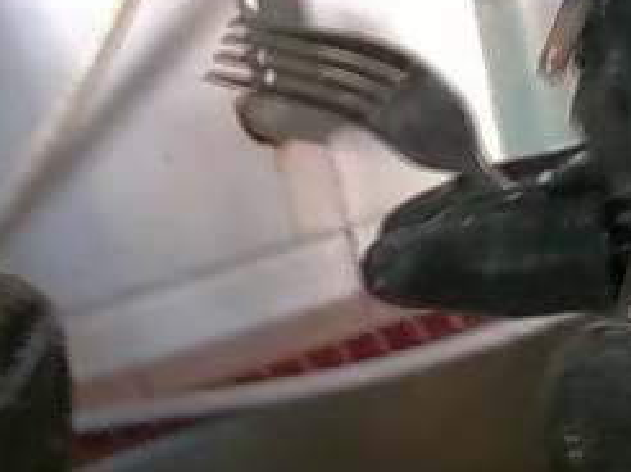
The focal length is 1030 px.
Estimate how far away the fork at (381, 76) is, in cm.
47.7
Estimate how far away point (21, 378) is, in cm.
8.1
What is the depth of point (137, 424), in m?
0.47
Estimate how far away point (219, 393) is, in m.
0.48
